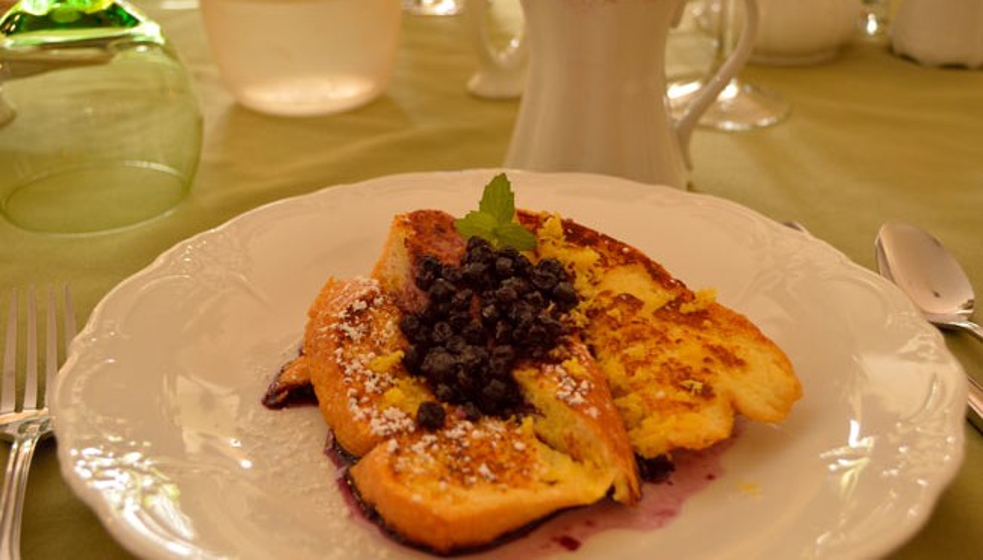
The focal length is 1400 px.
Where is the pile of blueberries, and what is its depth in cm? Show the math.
Location: (483, 327)
Edge pixels: (418, 423), (542, 259)
Size in the image = √((542 − 418)² + (423 − 259)²) = 206 px
True size ≈ 5.9 cm
Distance = focal length × true size / size in the image = 1400 × 5.9 / 206 = 40.1 cm
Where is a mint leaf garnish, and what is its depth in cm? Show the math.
Location: (496, 218)
Edge pixels: (481, 194), (519, 250)
Size in the image = √((519 − 481)² + (250 − 194)²) = 68 px
True size ≈ 2.1 cm
Distance = focal length × true size / size in the image = 1400 × 2.1 / 68 = 43.2 cm
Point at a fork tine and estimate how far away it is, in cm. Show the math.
Location: (31, 353)
Edge pixels: (31, 409), (32, 286)
Size in the image = √((32 − 31)² + (409 − 286)²) = 123 px
True size ≈ 3.6 cm
Distance = focal length × true size / size in the image = 1400 × 3.6 / 123 = 41.0 cm
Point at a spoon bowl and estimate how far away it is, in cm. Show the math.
Location: (927, 276)
Edge pixels: (882, 226), (982, 339)
Size in the image = √((982 − 882)² + (339 − 226)²) = 151 px
True size ≈ 5.1 cm
Distance = focal length × true size / size in the image = 1400 × 5.1 / 151 = 47.3 cm
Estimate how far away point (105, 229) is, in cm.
52.2
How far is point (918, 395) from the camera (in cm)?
37.7
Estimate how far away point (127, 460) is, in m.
0.360
